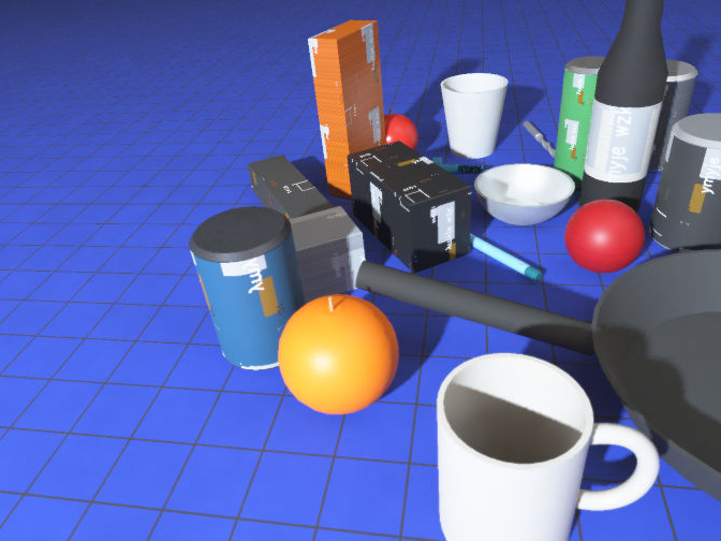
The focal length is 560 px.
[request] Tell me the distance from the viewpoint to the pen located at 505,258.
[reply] The camera is 52.1 centimeters from the pen located at 505,258.
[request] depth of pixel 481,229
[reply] Around 58.4 centimeters.
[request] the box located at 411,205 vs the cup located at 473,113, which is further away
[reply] The cup.
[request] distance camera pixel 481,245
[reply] Somewhere near 54.3 centimeters.
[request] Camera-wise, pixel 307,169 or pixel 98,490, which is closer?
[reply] The closer one is pixel 98,490.
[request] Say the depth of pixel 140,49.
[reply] I'd say 146.3 centimeters.
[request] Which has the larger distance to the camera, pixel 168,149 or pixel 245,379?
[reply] Probably pixel 168,149.
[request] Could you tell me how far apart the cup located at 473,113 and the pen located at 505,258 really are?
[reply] approx 24.3 centimeters
